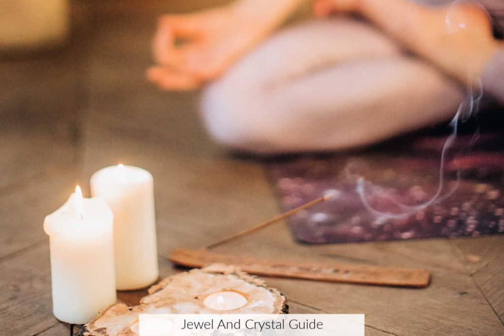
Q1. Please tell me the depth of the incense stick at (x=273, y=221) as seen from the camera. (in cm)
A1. 93.9 cm

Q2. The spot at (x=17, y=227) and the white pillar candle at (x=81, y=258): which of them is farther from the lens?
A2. The spot at (x=17, y=227)

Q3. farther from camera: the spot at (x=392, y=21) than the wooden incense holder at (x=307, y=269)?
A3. Yes

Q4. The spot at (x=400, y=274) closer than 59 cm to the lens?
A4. No

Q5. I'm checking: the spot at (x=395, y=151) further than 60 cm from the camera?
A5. Yes

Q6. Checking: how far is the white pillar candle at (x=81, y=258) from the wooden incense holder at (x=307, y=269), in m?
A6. 0.216 m

